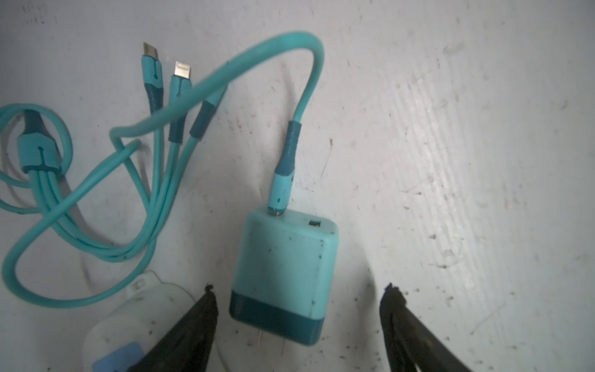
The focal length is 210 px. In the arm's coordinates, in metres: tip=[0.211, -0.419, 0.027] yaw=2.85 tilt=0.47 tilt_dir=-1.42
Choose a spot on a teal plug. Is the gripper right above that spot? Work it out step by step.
Teal plug: at (283, 276)
Going straight down, the gripper lands at: (294, 302)
Offset right in the picture ≈ -0.003 m
Offset up in the picture ≈ 0.015 m
Picture right, in the arm's axes = (cos(yaw), sin(yaw)) = (cos(2.85), sin(2.85)) = (-0.958, 0.287)
Picture up, in the arm's axes = (-sin(yaw), cos(yaw)) = (-0.287, -0.958)
Move = offset right × picture right + offset up × picture up = -0.003 × (-0.958, 0.287) + 0.015 × (-0.287, -0.958) = (-0.001, -0.015) m
Goal = tip + move = (0.211, -0.419) + (-0.001, -0.015) = (0.210, -0.434) m
Length of the move = √((-0.001)² + (-0.015)²) = 0.015 m
Lined up (within 0.02 m)? 0.015 < 0.02, so yes
